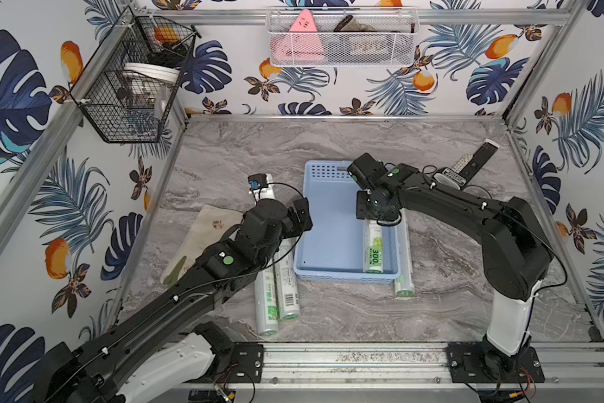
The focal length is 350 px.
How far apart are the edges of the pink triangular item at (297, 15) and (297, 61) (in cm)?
11.6
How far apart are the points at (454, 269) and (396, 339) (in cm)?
23.5
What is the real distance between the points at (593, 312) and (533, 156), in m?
0.478
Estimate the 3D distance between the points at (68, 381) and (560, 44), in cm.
127.3
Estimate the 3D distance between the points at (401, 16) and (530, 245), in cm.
65.6
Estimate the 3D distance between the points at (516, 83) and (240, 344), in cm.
113.6
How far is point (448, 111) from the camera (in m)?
1.290
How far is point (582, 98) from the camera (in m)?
0.928
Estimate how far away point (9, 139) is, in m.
0.591
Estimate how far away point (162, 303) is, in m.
0.485
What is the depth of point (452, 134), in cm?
120.3
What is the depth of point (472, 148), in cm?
114.7
